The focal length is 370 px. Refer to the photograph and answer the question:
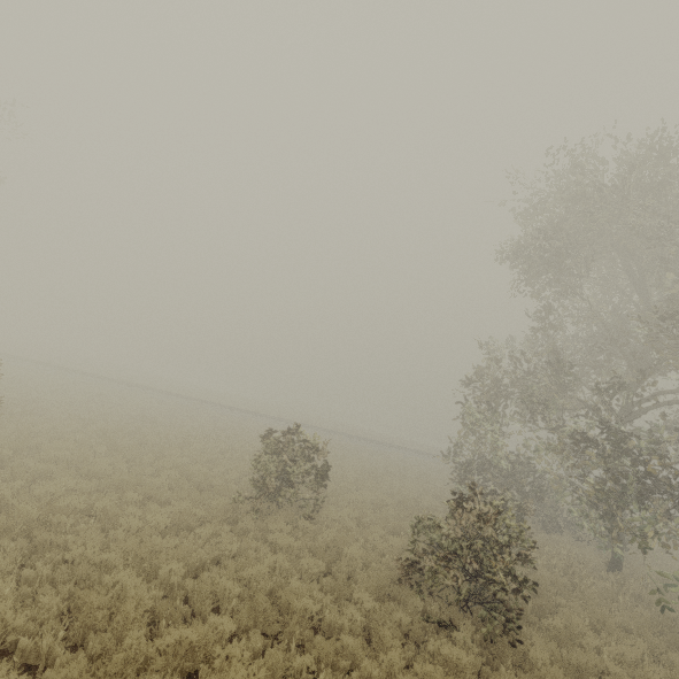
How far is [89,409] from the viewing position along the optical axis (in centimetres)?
2251

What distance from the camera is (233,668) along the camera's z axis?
5414 mm

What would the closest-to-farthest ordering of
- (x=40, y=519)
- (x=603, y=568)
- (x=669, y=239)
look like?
(x=40, y=519) → (x=669, y=239) → (x=603, y=568)

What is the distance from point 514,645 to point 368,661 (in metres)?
3.59

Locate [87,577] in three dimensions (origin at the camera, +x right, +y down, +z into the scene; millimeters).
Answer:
(-4810, 4557, 7261)

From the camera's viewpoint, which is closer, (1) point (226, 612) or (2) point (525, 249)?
(1) point (226, 612)

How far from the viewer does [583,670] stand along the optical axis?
797 cm

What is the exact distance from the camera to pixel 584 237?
1547 centimetres

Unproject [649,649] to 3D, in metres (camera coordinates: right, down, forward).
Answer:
(7.62, 7.61, 9.03)

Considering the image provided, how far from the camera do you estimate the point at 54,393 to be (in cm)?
2506

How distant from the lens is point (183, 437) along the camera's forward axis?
63.5 feet

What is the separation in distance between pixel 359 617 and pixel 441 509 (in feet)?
42.2

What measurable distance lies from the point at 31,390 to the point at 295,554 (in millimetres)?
21227

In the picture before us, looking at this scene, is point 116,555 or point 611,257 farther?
point 611,257

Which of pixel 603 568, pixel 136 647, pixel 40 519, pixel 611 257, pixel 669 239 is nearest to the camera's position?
pixel 136 647

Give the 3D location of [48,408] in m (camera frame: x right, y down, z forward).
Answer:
(-15.26, 3.63, 19.77)

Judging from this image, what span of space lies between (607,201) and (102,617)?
2074 cm

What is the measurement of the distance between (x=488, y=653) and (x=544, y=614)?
3.52m

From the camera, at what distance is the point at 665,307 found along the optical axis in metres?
15.5

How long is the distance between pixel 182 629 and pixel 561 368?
15.4 m

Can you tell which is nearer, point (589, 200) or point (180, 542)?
point (180, 542)

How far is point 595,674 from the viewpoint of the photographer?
8.15 metres

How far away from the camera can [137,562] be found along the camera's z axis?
8.00 metres
